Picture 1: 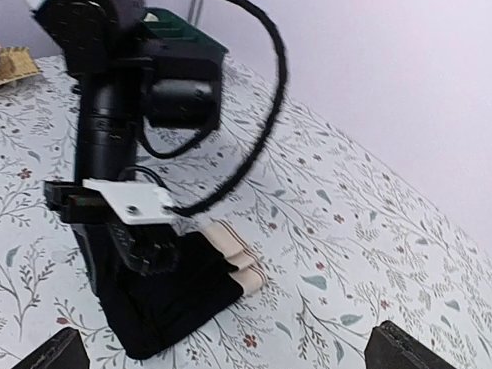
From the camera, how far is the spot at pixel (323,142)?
24.8 inches.
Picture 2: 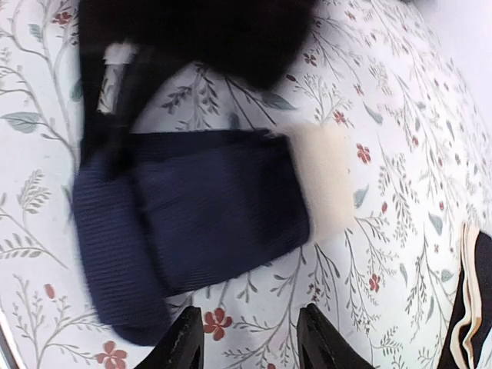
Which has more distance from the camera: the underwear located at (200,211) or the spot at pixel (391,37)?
The spot at pixel (391,37).
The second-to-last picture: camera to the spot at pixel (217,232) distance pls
15.2 inches.
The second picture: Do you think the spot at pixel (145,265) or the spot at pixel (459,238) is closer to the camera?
The spot at pixel (145,265).
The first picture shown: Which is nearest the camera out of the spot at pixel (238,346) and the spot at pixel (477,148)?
The spot at pixel (238,346).
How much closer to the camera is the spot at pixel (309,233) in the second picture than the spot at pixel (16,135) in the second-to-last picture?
9.8 inches.
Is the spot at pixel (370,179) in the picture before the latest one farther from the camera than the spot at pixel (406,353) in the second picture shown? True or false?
True.
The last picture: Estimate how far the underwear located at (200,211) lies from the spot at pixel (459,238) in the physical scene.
11.9 inches.
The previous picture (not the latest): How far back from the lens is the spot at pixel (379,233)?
18.7 inches.
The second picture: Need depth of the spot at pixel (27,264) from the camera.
4.1 inches.
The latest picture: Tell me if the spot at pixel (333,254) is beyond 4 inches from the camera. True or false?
True.
